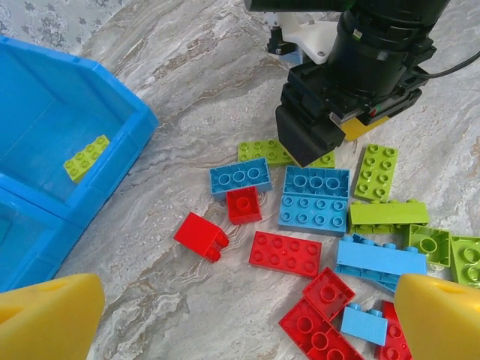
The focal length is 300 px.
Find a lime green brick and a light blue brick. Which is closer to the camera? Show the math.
Lime green brick: pixel (77, 166), depth ≈ 36.7 cm
Light blue brick: pixel (252, 172), depth ≈ 31.8 cm
Comparison: 31.8 < 36.7
Closer: light blue brick
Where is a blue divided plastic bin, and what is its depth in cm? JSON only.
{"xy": [62, 100], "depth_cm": 44.7}
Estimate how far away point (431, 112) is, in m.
0.330
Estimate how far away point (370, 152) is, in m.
0.312
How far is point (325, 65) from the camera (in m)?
0.237
